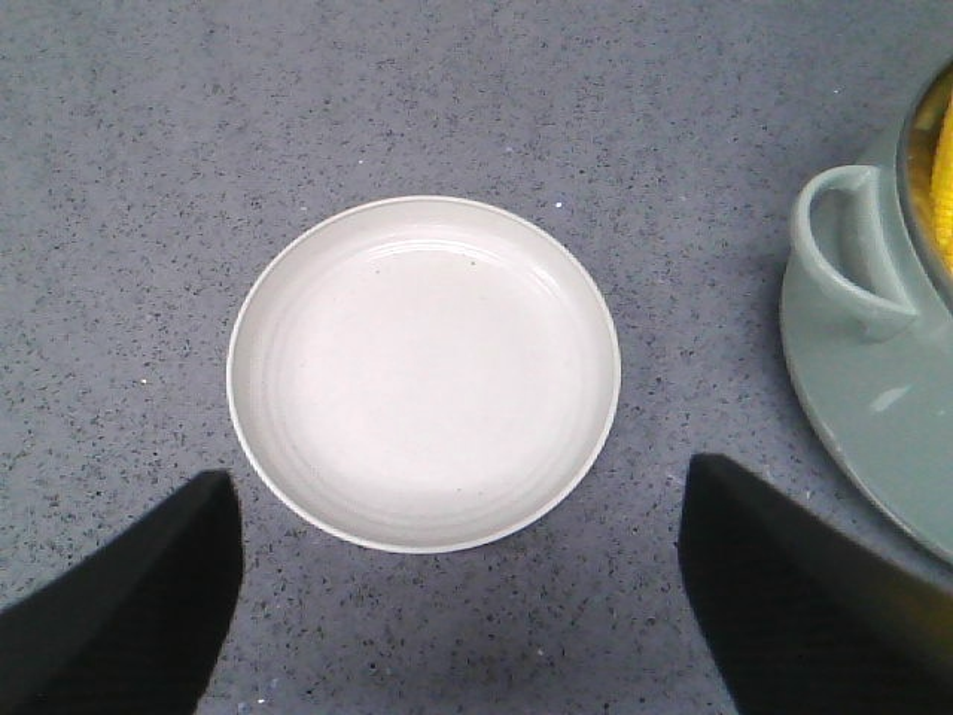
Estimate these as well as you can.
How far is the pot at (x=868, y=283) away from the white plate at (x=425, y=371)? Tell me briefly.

204 millimetres or so.

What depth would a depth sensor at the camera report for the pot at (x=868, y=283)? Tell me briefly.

Somewhere near 296 millimetres.

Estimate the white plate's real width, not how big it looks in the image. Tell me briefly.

Something like 190 millimetres.

